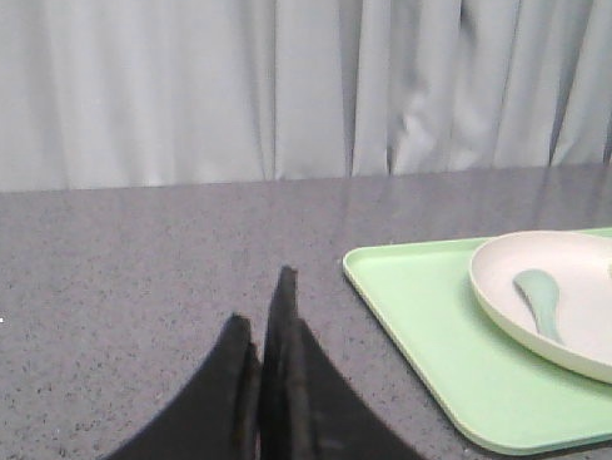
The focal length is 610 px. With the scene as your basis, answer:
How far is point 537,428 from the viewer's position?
411 mm

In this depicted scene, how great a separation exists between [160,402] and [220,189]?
15.56 inches

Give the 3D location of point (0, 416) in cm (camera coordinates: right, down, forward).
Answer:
(-19.5, 11.9, 38.6)

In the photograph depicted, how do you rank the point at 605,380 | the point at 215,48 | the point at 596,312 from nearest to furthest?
the point at 605,380 < the point at 596,312 < the point at 215,48

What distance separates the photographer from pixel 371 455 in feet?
0.242

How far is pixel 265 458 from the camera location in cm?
10.3

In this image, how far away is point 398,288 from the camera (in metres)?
0.560

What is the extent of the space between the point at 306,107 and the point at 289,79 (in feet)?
0.141

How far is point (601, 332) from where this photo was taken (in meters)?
0.514

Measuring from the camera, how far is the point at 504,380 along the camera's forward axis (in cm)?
45.4

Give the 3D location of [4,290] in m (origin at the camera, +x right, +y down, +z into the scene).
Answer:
(-0.262, 0.052, 0.524)

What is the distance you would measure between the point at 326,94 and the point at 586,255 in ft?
1.150

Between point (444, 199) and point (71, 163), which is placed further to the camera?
point (444, 199)

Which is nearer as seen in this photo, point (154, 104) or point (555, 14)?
point (154, 104)

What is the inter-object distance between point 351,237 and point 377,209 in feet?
0.301

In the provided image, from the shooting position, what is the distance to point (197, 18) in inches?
27.38

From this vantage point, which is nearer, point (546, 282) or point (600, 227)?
point (546, 282)

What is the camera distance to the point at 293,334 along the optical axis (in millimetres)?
107

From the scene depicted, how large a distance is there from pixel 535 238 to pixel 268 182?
0.335 meters

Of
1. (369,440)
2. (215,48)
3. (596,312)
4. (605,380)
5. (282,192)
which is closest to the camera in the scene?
(369,440)

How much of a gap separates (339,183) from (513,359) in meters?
0.386

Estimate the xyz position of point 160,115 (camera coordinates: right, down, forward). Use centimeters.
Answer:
(-17.6, -13.8, 73.2)

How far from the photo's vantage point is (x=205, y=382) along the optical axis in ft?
0.302
